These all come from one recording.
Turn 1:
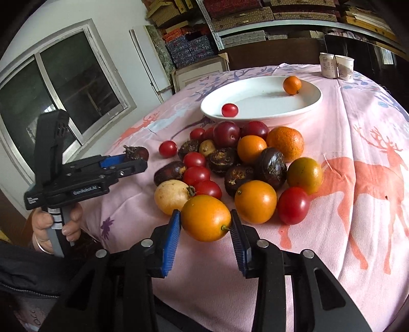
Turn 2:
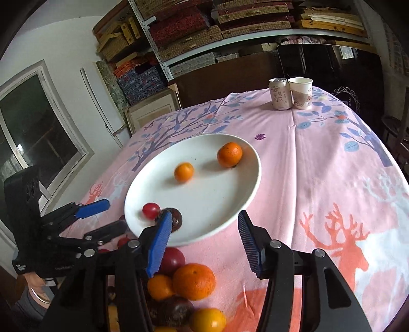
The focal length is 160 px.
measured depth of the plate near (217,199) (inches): 9.6
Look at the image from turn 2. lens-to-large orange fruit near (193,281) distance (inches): 5.2
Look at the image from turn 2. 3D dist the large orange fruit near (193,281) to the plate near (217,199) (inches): 5.3
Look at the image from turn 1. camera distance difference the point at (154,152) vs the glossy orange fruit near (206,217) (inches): 7.9
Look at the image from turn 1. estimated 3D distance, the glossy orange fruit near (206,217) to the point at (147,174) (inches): 7.2
